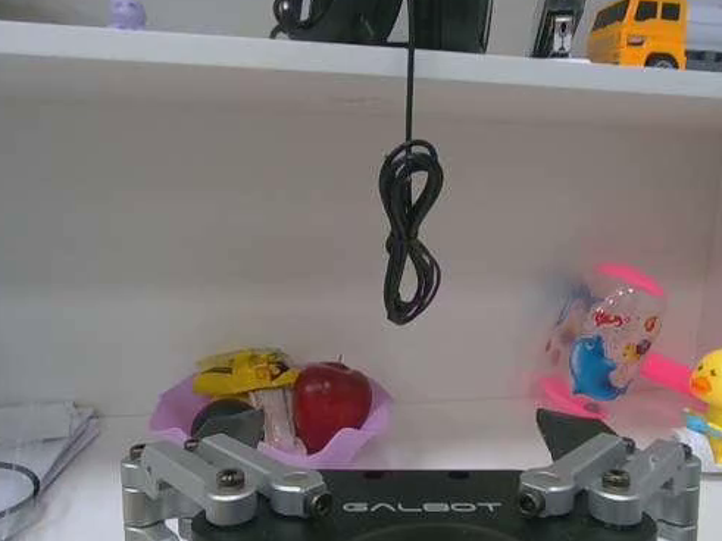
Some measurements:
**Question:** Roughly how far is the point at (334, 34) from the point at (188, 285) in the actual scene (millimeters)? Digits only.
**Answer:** 323

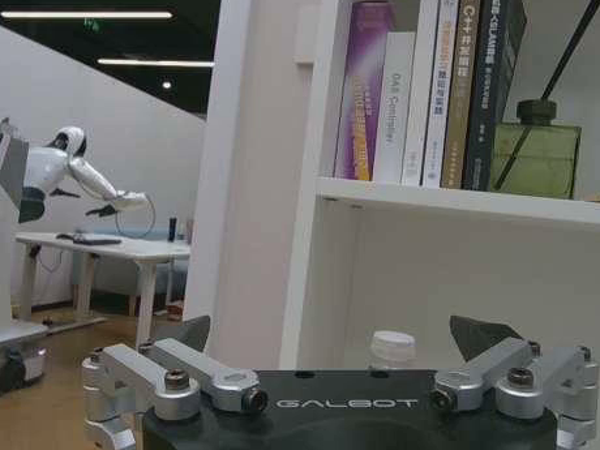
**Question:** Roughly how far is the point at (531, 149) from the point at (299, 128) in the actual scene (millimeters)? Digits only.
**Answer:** 342

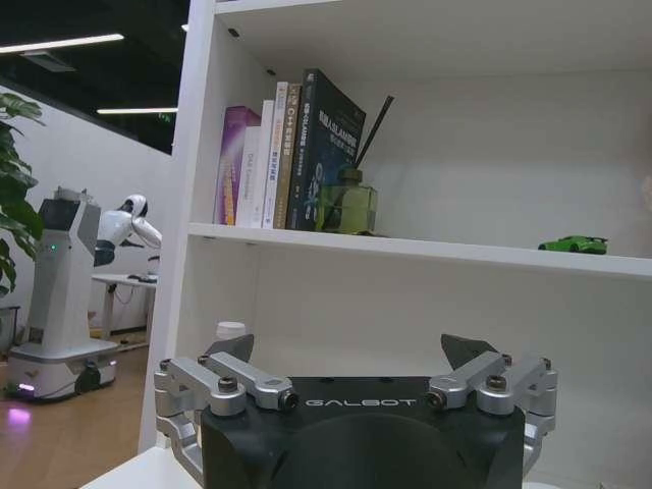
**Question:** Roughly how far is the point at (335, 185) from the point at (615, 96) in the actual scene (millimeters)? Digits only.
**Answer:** 483

